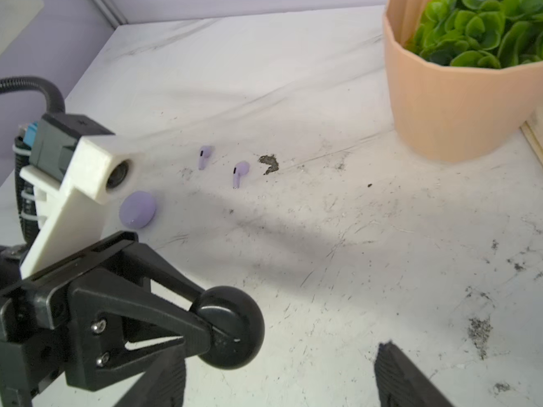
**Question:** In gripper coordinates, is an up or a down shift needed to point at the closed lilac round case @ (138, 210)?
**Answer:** down

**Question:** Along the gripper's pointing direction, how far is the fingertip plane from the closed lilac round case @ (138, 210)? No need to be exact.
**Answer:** 10in

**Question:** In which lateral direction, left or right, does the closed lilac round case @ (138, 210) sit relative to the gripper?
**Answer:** left

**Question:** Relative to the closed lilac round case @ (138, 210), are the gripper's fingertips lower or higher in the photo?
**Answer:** lower

